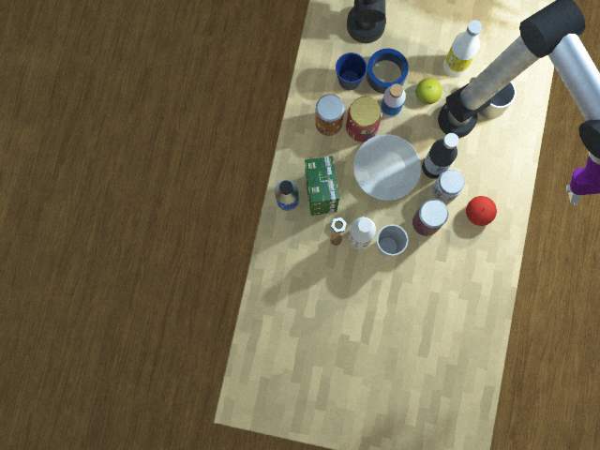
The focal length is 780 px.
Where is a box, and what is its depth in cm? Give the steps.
Position in the image: (322, 186)
Opposite edges: (306, 188), (336, 183)
Size in pixels = √((336 - 306)² + (188 - 183)²) = 30 px
True size ≈ 6.6 cm
Depth = focal length · true size / size in pixels = 780 · 6.6 / 30 = 171.6 cm
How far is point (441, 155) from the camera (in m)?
1.717
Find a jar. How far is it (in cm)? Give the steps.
Position in the image: (448, 186)
Opposite edges: (438, 176), (457, 195)
Size in pixels = √((457 - 438)² + (195 - 176)²) = 27 px
True size ≈ 6.0 cm
Depth = focal length · true size / size in pixels = 780 · 6.0 / 27 = 173.3 cm
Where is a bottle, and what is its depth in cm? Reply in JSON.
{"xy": [393, 100], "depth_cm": 180.7}
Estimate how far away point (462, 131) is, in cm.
186.2
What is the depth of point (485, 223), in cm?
181.1
